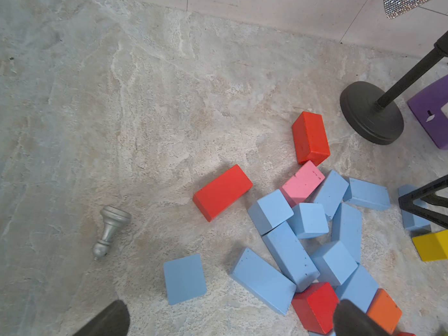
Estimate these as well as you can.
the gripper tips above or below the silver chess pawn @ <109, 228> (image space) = below
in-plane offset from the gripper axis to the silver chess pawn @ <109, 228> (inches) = 4 to the left / 1 down
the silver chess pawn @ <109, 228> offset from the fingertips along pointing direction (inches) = 3
